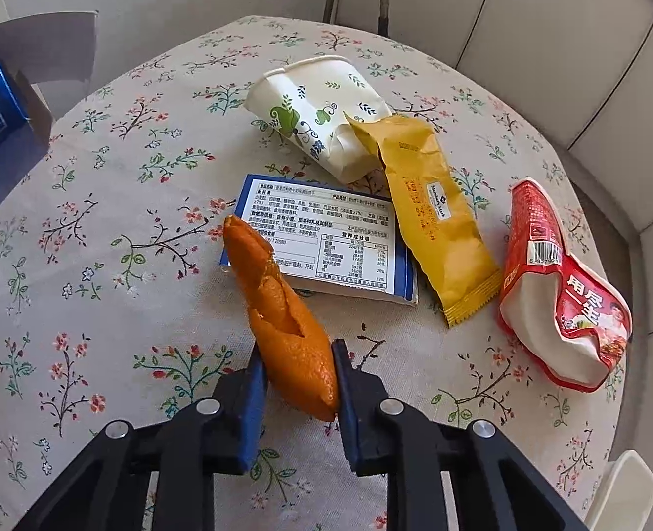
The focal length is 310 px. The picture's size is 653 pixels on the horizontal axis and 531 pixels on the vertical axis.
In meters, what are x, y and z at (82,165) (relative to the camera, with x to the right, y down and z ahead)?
(-0.189, -0.082, 0.173)

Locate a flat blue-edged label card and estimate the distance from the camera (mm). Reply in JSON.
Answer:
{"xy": [331, 240], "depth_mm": 152}

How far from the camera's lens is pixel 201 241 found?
0.534 ft

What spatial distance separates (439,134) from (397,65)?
4.16 inches

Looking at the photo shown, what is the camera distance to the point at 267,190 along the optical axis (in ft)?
0.524

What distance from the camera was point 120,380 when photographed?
0.122 meters

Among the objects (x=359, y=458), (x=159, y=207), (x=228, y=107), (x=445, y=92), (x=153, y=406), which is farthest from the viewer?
(x=445, y=92)

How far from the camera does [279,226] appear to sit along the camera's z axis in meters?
0.151

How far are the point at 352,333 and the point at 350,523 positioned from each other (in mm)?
101

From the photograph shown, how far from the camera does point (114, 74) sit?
1.079ft

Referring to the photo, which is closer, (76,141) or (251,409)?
(251,409)

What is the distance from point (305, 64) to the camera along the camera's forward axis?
6.77 inches

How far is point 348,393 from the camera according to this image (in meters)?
0.087

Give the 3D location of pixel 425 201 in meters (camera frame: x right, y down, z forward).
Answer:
(0.060, -0.038, 0.174)

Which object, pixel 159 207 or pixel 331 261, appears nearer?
pixel 331 261

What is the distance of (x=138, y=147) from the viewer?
188 mm

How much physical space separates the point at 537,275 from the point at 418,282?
2.72 inches

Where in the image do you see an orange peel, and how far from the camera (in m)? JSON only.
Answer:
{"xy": [286, 324], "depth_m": 0.108}

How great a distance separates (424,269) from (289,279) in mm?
70
